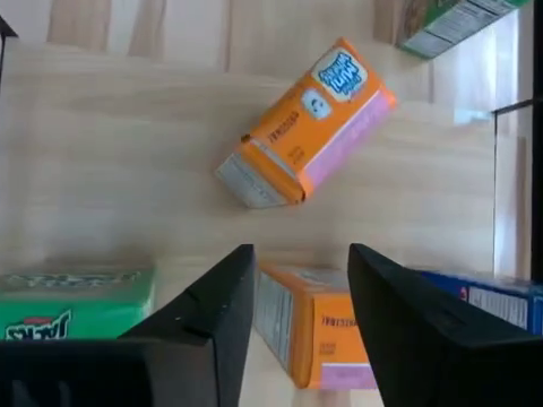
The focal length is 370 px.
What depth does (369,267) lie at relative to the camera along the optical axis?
0.294 ft

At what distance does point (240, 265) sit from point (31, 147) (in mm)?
222

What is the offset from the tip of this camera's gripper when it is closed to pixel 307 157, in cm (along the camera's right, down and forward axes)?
(0.4, -3.8, 5.1)

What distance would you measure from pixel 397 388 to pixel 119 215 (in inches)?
8.90

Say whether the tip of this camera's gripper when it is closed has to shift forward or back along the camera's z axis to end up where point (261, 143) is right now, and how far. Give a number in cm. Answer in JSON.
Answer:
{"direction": "forward", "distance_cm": 4.8}

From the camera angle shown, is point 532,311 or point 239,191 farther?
point 239,191

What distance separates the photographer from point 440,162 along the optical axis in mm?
329

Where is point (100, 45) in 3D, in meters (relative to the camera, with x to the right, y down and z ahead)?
(-0.137, -0.127, 0.298)

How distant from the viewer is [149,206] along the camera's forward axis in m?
0.264

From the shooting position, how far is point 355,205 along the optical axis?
30.5 centimetres

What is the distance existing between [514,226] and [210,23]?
37.3 cm

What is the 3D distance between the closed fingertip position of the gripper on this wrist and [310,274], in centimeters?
13.1

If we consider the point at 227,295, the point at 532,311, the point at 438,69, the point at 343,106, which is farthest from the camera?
the point at 438,69

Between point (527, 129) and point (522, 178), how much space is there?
2.23 inches

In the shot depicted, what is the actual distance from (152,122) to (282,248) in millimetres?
132

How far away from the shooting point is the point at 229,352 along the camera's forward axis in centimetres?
7.3

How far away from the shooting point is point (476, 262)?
333 millimetres

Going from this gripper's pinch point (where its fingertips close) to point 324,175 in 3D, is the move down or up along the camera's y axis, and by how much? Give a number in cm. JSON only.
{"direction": "up", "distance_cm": 3.1}

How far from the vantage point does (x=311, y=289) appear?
0.568 feet

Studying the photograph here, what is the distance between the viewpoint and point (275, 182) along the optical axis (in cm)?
16.5

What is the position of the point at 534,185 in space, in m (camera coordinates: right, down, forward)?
(0.292, -0.020, 0.409)

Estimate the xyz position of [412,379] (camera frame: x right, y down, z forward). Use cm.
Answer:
(2.7, 3.3, 7.0)

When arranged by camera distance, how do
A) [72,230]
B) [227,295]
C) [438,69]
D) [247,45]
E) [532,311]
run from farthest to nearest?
[438,69], [247,45], [72,230], [532,311], [227,295]

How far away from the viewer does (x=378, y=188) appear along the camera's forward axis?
31.1 centimetres

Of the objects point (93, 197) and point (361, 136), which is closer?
point (361, 136)

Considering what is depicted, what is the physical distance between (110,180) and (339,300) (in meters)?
0.178

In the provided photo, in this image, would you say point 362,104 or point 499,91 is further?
point 499,91
